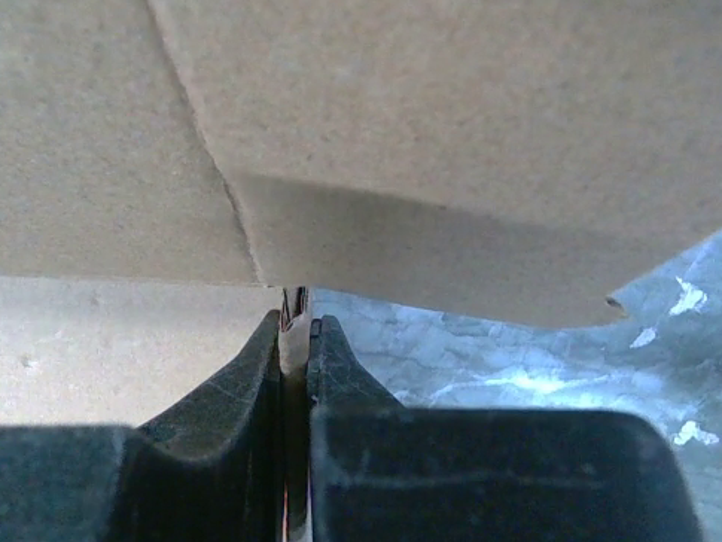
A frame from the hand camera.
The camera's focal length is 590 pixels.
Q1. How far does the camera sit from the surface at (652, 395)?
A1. In this image, the depth of the surface at (652, 395) is roughly 0.178 metres.

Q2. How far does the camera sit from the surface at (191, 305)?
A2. In this image, the depth of the surface at (191, 305) is roughly 0.161 metres.

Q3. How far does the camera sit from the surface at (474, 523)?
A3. In this image, the depth of the surface at (474, 523) is roughly 0.033 metres.

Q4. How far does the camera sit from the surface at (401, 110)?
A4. In this image, the depth of the surface at (401, 110) is roughly 0.081 metres.

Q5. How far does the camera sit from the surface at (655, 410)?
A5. In this image, the depth of the surface at (655, 410) is roughly 0.179 metres.

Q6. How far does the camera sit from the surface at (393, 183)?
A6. In this image, the depth of the surface at (393, 183) is roughly 0.094 metres.

